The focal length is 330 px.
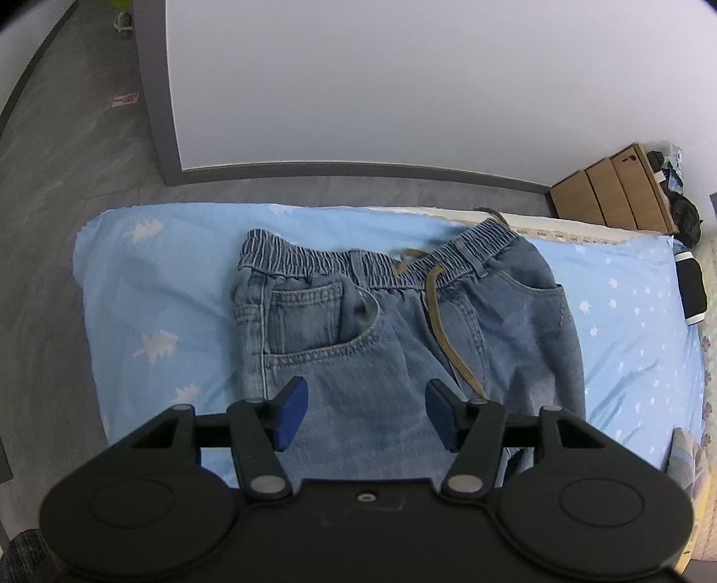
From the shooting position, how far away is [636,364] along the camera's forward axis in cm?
59.8

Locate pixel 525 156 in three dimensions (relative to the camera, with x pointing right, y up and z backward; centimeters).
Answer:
(61.0, 57.9, -107.6)

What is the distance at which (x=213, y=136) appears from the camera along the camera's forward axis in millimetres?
727

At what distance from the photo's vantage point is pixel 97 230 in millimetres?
284

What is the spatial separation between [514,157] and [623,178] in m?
0.534

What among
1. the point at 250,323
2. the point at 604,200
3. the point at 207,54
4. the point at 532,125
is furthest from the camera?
the point at 604,200

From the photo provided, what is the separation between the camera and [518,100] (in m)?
0.745

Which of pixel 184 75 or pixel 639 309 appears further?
pixel 639 309

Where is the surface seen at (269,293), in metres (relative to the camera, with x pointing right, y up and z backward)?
(-0.085, 0.012, -0.279)

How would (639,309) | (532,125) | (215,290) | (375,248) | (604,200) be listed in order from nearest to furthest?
(215,290) → (375,248) → (639,309) → (532,125) → (604,200)

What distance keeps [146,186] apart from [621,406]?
1.410 m

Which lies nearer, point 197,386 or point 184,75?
point 197,386

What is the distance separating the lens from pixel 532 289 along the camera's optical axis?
35.6 centimetres

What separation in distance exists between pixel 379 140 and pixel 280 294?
31.96 inches

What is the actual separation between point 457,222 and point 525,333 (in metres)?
0.178

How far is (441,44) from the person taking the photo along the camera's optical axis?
21.35 inches

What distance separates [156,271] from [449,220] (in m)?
0.368

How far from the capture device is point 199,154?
78.0cm

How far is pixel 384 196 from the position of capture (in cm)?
110.3

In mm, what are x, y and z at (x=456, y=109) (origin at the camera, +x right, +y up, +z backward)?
(253, 558, -791)

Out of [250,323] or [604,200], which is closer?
[250,323]

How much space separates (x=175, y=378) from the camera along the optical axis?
28.1cm

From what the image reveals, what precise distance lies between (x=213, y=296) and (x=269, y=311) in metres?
0.080
